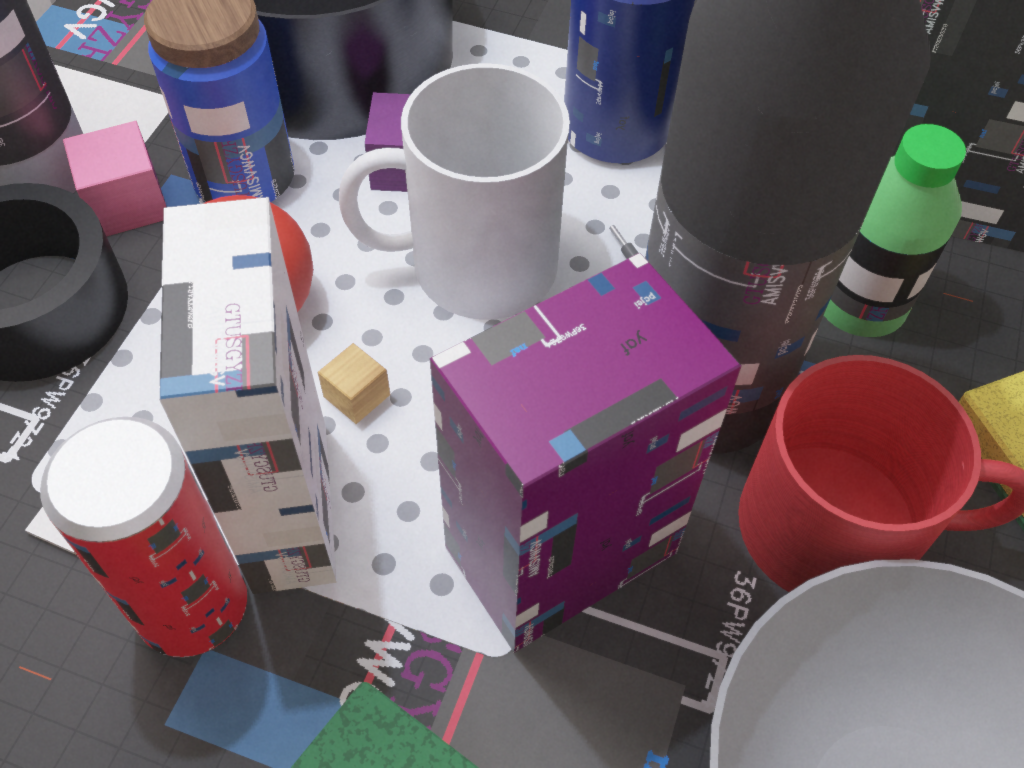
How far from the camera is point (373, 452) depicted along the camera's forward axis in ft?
1.846

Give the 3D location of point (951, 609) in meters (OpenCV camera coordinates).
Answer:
(0.193, 0.099, 0.474)

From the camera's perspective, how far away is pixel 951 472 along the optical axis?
0.495 m

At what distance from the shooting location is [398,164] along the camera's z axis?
55.0cm

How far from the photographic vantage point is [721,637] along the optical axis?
51.2 centimetres

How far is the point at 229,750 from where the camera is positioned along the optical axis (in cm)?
48.0

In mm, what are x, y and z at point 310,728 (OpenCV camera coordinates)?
(-91, 155, 486)

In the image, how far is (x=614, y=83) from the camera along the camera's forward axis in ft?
2.030

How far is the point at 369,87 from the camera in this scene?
65.8 centimetres

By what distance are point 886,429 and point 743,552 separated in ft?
0.305

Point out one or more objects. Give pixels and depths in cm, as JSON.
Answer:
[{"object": "can", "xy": [146, 533], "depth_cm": 39.8}, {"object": "block", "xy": [116, 177], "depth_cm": 60.9}]

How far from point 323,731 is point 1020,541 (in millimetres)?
352

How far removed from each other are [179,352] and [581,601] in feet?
0.733

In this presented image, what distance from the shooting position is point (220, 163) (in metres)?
0.611

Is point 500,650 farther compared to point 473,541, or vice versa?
point 500,650

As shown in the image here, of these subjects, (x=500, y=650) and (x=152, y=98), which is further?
(x=152, y=98)

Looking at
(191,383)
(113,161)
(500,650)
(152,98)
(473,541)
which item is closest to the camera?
(191,383)

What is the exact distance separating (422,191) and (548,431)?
20.9 centimetres
